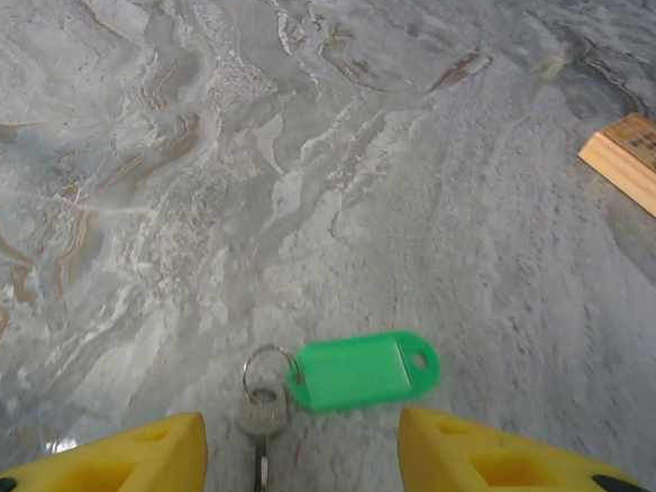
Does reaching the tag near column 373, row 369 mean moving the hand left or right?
right

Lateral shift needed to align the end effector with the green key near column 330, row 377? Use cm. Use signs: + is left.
-0.9

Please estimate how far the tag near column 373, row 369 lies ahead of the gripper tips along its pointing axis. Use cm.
4.0

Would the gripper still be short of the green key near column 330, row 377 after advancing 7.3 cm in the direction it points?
no

